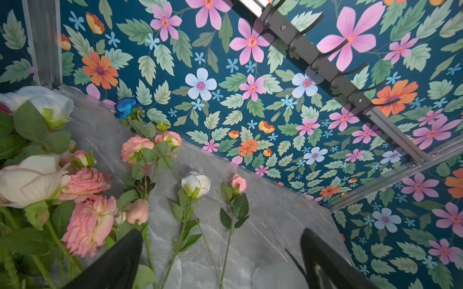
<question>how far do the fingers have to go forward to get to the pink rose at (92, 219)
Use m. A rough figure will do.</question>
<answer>about 0.09 meters</answer>
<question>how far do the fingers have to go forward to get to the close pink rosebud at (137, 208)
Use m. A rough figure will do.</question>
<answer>about 0.15 meters</answer>
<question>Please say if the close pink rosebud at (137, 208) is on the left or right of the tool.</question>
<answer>left</answer>
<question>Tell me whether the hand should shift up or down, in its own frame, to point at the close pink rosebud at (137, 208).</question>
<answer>down</answer>
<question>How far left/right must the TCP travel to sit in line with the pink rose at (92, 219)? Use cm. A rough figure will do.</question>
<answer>left: 18 centimeters</answer>
